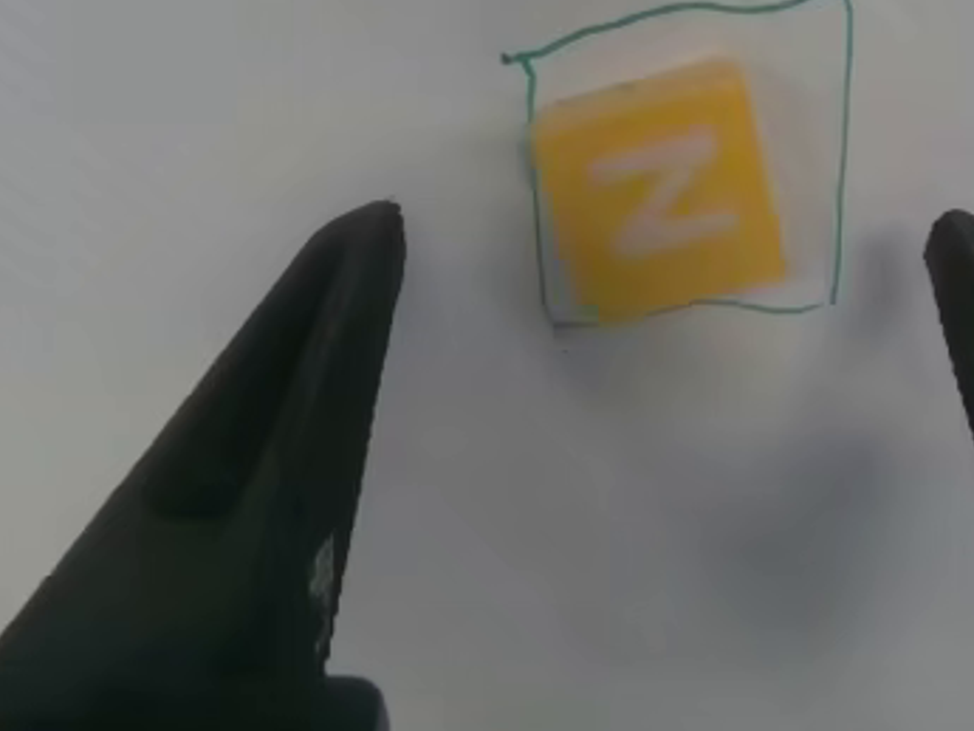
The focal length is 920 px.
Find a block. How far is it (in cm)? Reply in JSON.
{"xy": [650, 173], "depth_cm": 12.5}
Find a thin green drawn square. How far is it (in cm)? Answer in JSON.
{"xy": [526, 57], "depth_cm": 13.3}
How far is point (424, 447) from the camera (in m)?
0.159
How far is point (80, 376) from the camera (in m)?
0.153
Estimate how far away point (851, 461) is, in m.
0.161
